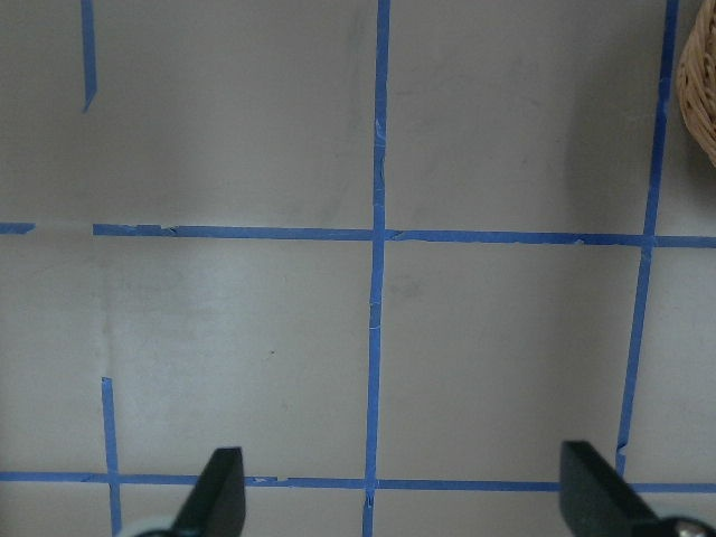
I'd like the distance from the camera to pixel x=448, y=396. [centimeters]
48.3 cm.

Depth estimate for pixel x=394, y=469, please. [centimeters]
49.5 cm.

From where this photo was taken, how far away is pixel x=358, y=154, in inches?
17.5 in.

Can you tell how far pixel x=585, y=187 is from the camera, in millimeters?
449 mm.

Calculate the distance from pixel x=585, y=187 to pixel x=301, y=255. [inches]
10.0 in.

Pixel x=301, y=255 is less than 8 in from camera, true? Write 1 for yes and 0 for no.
0

